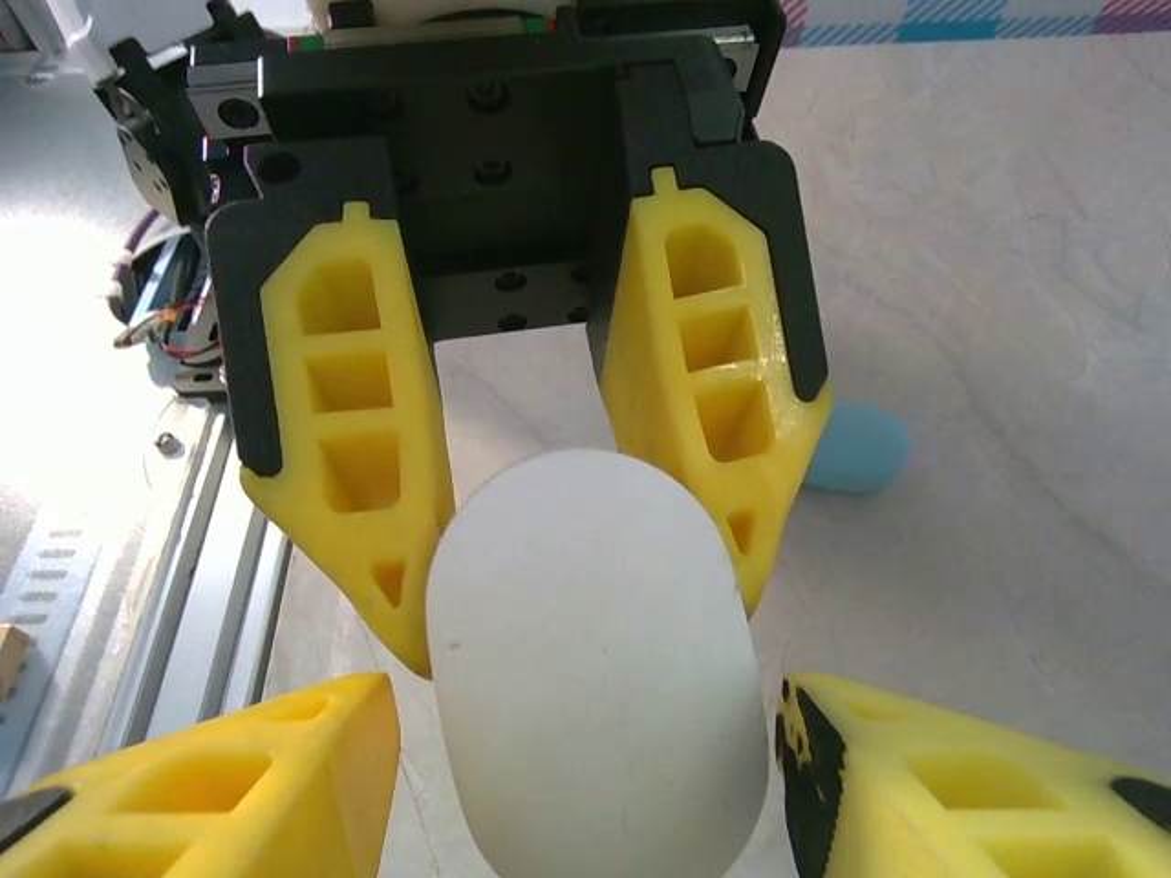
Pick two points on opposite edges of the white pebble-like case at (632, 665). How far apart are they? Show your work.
Real size ≈ 3.8 cm
Edges: (438, 695), (751, 647)
Size in the image = √((751 - 438)² + (695 - 647)²) = 317 px
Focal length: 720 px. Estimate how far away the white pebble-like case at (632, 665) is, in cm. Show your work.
Depth = focal length · real size / size in the image = 720 · 3.8 / 317 = 8.6 cm
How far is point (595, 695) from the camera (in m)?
0.085
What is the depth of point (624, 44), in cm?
10.8
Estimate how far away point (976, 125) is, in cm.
52.3
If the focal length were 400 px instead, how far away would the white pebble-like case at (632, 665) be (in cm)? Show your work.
Depth = focal length · real size / size in the image = 400 · 3.8 / 317 = 4.8 cm
